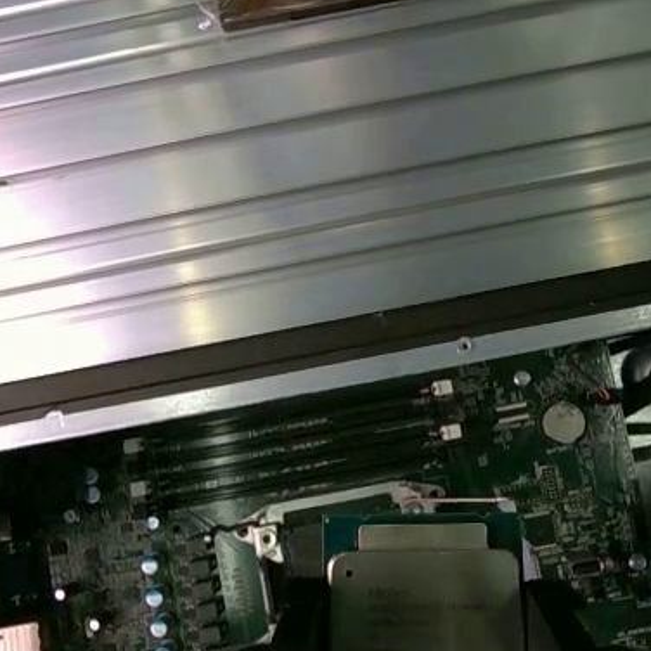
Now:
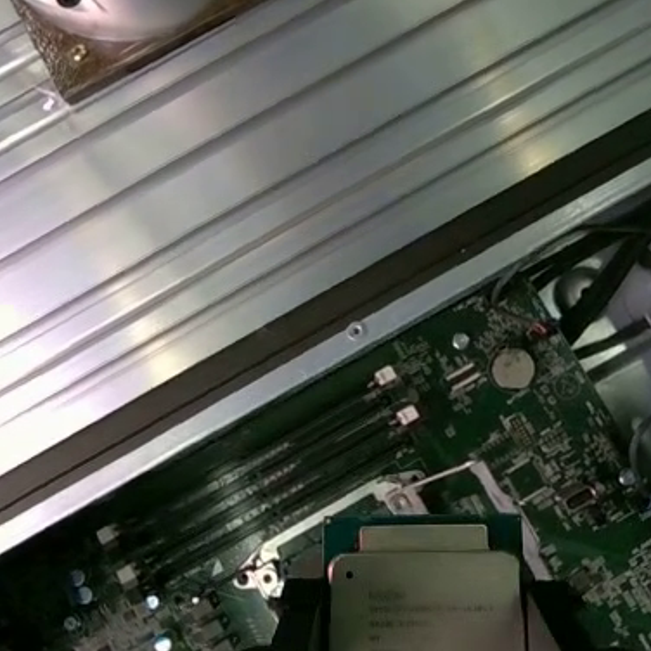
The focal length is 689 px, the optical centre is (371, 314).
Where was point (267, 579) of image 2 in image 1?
[266, 539]
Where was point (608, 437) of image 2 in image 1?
[631, 518]
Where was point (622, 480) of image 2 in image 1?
[632, 563]
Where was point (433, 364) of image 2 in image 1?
[488, 391]
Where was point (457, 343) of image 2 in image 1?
[518, 380]
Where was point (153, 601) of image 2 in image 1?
[153, 522]
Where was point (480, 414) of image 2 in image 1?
[517, 454]
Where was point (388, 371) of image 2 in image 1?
[447, 384]
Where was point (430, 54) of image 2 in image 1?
[580, 95]
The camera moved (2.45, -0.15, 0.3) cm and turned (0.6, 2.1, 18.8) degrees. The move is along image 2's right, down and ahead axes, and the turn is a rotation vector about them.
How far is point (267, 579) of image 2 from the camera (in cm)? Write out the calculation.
In image 1: (266, 539)
Lens distortion: small
With the camera's turn undone = (266, 539) rotated by (-0.6, -2.1, -18.8) degrees = (320, 574)
Parallax in x = 320 - 267 = 53 px
Pixels from centre = 320 - 371 = -51 px
Depth = (focal length * move right - pixels from centre * move ahead) / parallax = (689 * 2.45 - (-51) * 0.3) / 53 = (1688.05 - (-15.3)) / 53 = 1703.35 / 53 = 32.1 cm
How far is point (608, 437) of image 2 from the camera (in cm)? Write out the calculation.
In image 1: (631, 518)
Lens distortion: small
With the camera's turn undone = (631, 518) rotated by (-0.6, -2.1, -18.8) degrees = (656, 433)
Parallax in x = 656 - 608 = 48 px
Pixels from centre = 656 - 371 = 285 px
Depth = (focal length * move right - pixels from centre * move ahead) / parallax = (689 * 2.45 - 285 * 0.3) / 48 = (1688.05 - 85.5) / 48 = 1602.55 / 48 = 33.4 cm
